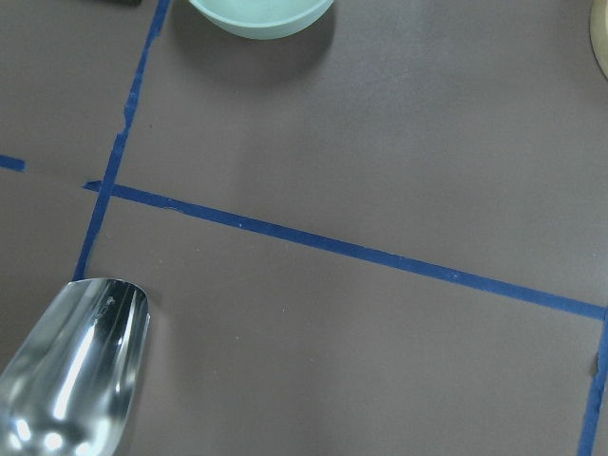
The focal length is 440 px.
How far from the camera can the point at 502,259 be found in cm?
33.5

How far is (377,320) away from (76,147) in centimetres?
27.8

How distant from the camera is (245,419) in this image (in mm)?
334

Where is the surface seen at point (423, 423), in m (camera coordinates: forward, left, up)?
(0.328, -0.088, -0.147)

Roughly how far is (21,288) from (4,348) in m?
0.049

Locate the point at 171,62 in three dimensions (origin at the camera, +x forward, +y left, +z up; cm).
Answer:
(36.0, 11.0, 13.5)

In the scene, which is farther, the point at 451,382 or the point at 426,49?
the point at 426,49

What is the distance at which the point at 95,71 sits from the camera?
14.27 inches

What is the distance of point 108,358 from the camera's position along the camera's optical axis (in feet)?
1.048

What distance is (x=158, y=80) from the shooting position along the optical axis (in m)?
0.359

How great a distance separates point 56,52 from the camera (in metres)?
0.366

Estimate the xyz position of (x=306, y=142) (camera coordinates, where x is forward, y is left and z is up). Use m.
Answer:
(0.349, -0.001, 0.067)

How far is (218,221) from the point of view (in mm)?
347

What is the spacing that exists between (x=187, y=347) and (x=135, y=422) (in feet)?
0.227

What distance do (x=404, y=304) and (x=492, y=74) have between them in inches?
7.65

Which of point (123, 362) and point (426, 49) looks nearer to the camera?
point (123, 362)

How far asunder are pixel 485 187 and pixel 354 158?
104mm

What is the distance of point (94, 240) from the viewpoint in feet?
1.149

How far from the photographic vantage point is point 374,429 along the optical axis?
32.9 cm

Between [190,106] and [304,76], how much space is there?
95 millimetres
